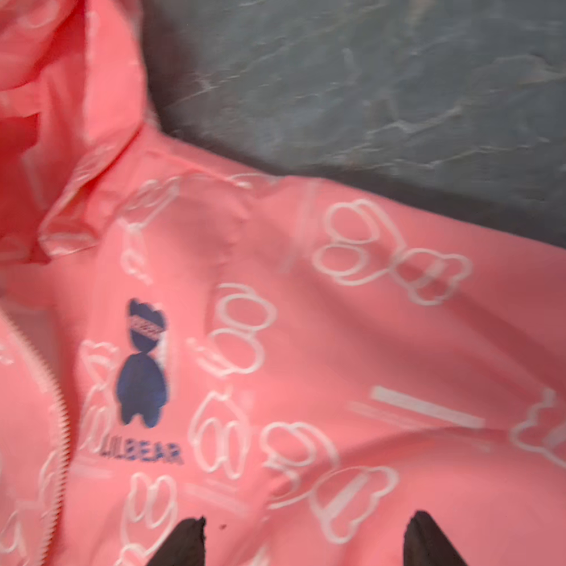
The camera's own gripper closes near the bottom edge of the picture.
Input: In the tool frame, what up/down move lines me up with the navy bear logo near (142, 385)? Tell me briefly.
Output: The gripper should go 36 mm down.
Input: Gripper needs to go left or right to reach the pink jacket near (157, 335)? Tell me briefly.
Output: The answer is left.
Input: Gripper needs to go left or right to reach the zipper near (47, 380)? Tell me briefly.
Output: The answer is left.
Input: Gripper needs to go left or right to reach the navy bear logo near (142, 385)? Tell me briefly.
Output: The answer is left.
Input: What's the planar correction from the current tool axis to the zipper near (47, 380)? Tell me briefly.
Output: You'd move 175 mm left and 57 mm down.
